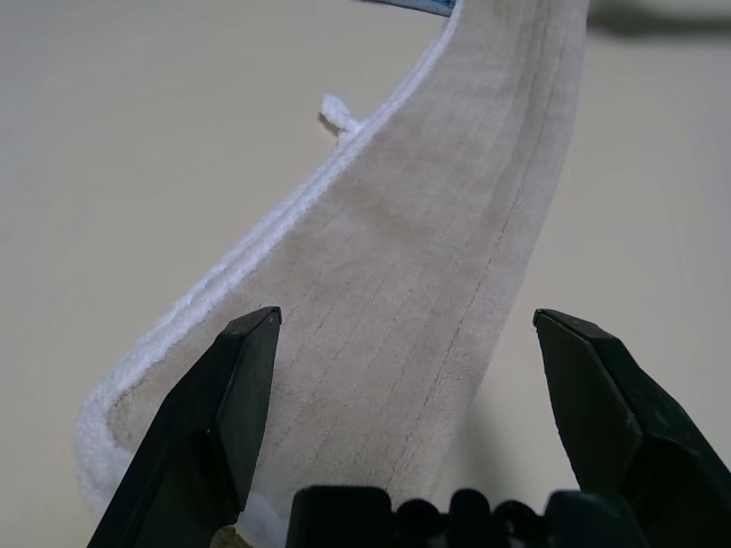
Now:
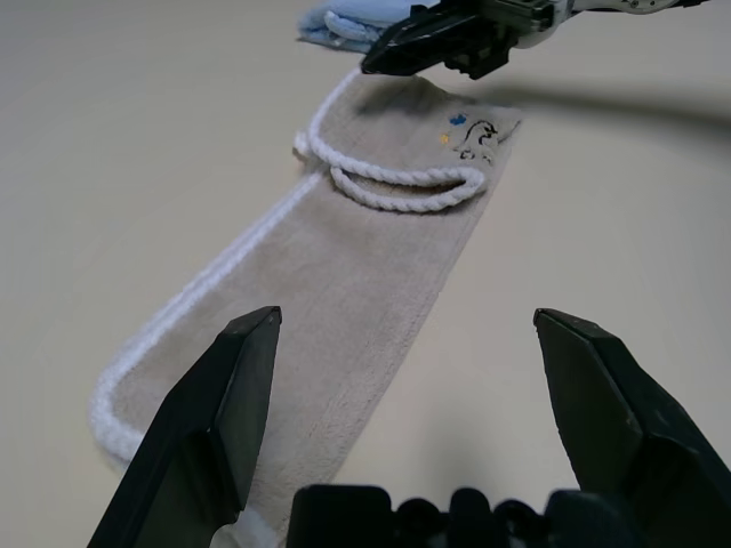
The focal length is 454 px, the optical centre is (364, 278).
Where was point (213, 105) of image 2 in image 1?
[229, 61]
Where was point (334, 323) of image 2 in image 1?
[387, 341]
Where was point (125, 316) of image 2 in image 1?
[125, 320]
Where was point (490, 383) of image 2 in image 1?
hidden
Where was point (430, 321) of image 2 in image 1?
[508, 342]
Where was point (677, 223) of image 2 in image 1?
out of view
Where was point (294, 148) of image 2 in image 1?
[320, 115]
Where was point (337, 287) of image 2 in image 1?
[389, 292]
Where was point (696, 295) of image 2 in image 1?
out of view
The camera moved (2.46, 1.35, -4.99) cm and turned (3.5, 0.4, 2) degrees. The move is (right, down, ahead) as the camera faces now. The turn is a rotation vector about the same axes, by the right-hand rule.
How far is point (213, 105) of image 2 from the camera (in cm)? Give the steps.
In image 1: (229, 61)
Lens distortion: small
With the camera's turn undone = (229, 61) rotated by (-3.5, -0.4, -2) degrees = (222, 98)
Parallax in x = 222 - 213 = 9 px, too small to triangulate
Depth by eye: about 42.9 cm
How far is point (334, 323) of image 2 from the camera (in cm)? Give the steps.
In image 1: (387, 341)
Lens distortion: small
With the camera's turn undone = (387, 341) rotated by (-3.5, -0.4, -2) degrees = (387, 369)
Parallax in x = 387 - 334 = 53 px
Pixels from centre = 387 - 364 = 23 px
Depth = (focal length * move right - pixels from centre * move ahead) / parallax = (454 * 2.46 - 23 * (-4.99)) / 53 = (1116.84 - (-114.77)) / 53 = 1231.61 / 53 = 23.2 cm
